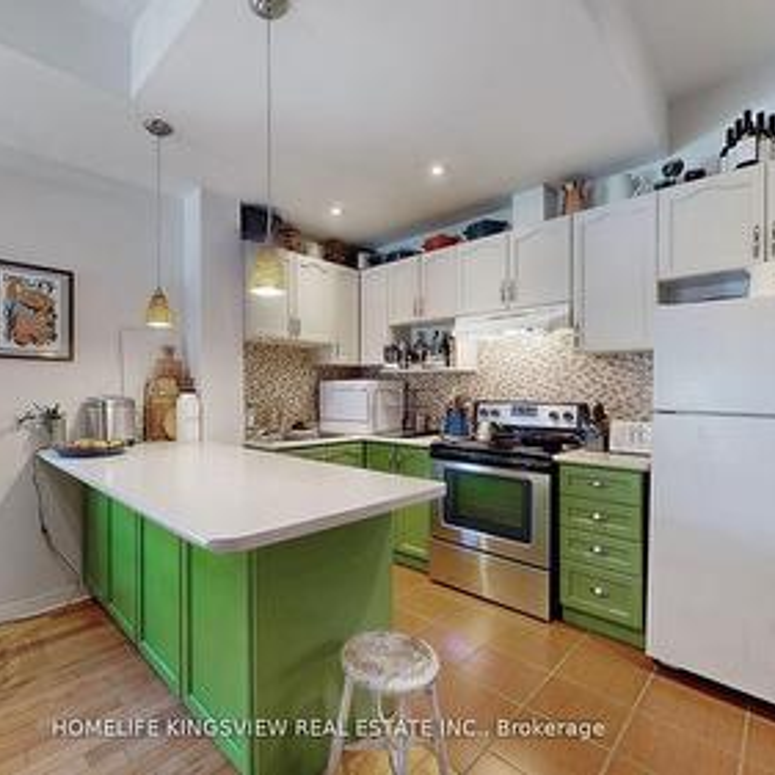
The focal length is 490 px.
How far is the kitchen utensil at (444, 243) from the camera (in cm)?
350.1
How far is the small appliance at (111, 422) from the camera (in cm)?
284.0
